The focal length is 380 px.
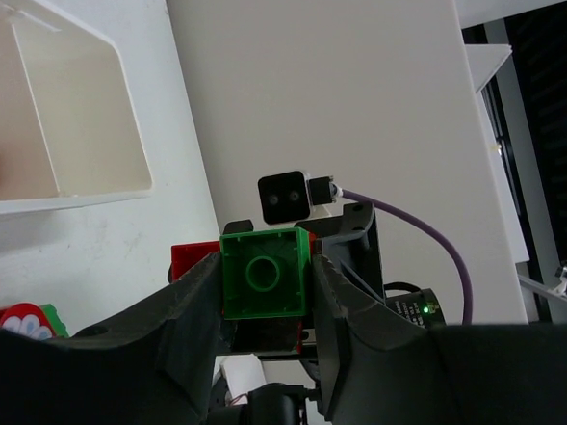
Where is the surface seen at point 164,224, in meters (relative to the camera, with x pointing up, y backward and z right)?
(-0.017, -0.540, -0.171)

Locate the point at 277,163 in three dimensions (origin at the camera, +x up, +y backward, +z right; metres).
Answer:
(0.100, -0.774, -0.011)

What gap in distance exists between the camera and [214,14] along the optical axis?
78.5cm

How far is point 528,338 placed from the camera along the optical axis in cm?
3.3

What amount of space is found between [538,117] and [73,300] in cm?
413.3

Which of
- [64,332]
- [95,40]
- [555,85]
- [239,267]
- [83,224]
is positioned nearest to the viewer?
[239,267]

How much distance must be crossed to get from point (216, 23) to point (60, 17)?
1.865ft

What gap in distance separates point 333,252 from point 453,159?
2.063 ft

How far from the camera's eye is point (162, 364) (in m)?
0.069

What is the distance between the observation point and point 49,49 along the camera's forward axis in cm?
30.7

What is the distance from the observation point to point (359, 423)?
66 millimetres

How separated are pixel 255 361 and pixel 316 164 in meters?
0.423

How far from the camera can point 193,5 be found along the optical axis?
0.791m

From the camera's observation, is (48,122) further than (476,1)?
No

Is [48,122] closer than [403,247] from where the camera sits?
Yes

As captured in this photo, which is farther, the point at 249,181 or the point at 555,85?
the point at 555,85

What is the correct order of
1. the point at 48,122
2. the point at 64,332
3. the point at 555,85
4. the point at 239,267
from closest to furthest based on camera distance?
the point at 239,267
the point at 64,332
the point at 48,122
the point at 555,85

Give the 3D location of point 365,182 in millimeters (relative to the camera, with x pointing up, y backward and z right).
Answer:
(59, -747, 163)

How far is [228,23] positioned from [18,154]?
62.6 cm

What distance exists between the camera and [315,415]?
465 mm

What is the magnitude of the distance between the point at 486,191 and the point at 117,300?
661mm

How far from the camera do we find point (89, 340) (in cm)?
6.3

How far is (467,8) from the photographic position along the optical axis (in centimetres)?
114.1
